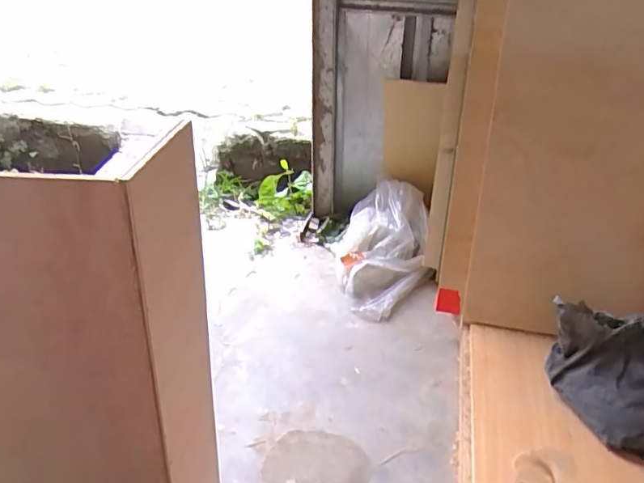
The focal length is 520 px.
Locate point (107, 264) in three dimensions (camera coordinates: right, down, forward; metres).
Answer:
(-0.189, 0.020, 0.459)

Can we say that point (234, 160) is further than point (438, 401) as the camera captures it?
Yes

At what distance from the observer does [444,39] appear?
1.64 meters

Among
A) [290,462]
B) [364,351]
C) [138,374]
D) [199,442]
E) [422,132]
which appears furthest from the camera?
[422,132]

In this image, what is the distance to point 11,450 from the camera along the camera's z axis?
0.57 metres

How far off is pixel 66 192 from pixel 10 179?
4.4 cm

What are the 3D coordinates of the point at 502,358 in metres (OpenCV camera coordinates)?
(0.410, 0.266, 1.201)

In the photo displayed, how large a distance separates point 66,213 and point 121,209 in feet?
0.15

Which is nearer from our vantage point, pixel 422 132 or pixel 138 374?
pixel 138 374

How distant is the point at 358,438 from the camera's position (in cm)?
108.2

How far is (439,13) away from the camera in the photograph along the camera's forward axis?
1637 millimetres

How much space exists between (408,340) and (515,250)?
0.35 m

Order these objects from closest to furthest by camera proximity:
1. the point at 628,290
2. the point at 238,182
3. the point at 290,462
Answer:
1. the point at 290,462
2. the point at 628,290
3. the point at 238,182

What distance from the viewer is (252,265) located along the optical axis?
1625 millimetres

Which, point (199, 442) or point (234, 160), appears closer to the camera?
point (199, 442)

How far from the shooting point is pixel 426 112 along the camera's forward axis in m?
1.60

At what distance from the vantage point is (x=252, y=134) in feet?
7.62

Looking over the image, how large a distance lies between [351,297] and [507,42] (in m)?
0.78

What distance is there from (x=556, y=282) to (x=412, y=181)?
23.86 inches

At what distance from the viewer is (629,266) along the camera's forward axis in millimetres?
1150

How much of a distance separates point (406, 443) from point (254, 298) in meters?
0.59

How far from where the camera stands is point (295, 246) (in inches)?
69.38

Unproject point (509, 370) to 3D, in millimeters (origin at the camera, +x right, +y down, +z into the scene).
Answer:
(409, 282, 1154)
